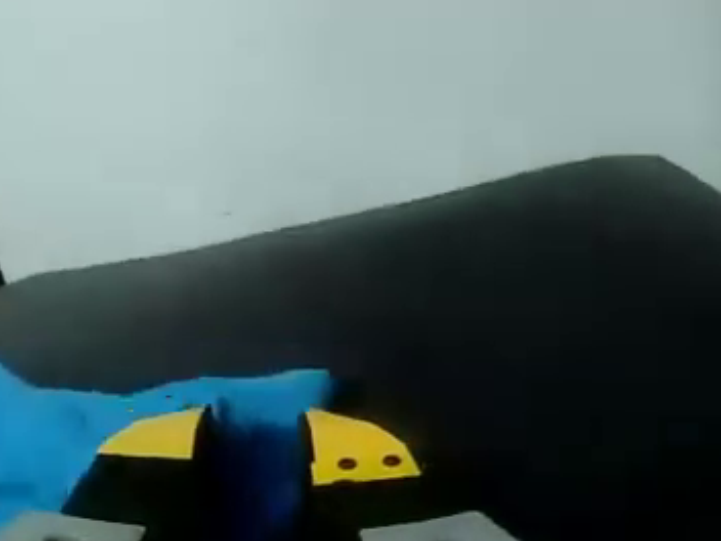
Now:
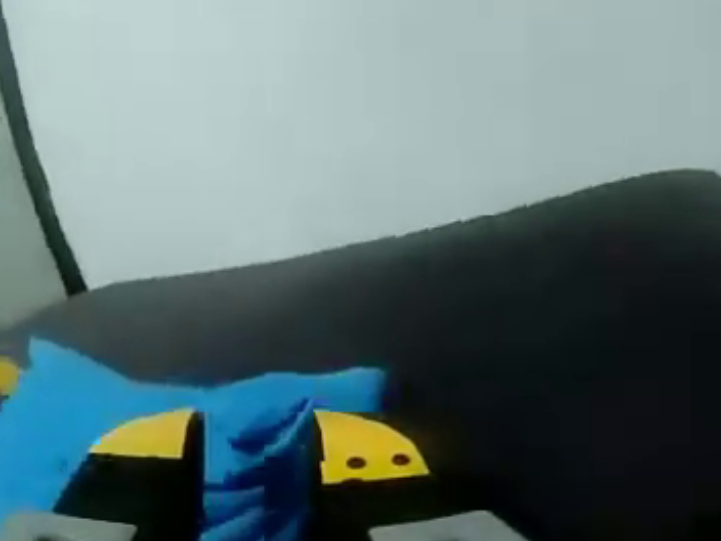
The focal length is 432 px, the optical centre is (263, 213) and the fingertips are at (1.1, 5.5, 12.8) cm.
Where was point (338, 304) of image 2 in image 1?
[271, 294]
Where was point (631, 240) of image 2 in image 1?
[587, 223]
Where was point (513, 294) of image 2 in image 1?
[467, 280]
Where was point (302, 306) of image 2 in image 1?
[230, 296]
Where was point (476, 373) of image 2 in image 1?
[442, 368]
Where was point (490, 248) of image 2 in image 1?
[431, 234]
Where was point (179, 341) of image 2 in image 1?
[101, 339]
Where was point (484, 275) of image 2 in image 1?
[430, 261]
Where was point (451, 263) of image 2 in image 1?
[391, 251]
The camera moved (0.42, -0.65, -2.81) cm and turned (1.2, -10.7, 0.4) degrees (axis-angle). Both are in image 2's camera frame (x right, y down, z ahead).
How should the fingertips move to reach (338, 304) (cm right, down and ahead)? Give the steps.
In image 1: (271, 294)
Lens distortion: too large to triangulate
Depth by eye ≈ 32.2 cm
Right of the camera ≈ 5.8 cm
Down from the camera ≈ 6.9 cm
From the fingertips = (right, down, depth) - fingertips = (5.8, 6.9, 32.2) - (1.1, 5.5, 12.8) = (4.7, 1.4, 19.4) cm
If I closed now, would that point be between the fingertips? no
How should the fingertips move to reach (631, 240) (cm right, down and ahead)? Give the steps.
In image 1: (587, 223)
Lens distortion: too large to triangulate
Depth by eye ≈ 19.5 cm
Right of the camera ≈ 22.9 cm
Down from the camera ≈ 1.7 cm
From the fingertips = (right, down, depth) - fingertips = (22.9, 1.7, 19.5) - (1.1, 5.5, 12.8) = (21.8, -3.8, 6.7) cm
If I closed now, would that point be between the fingertips? no
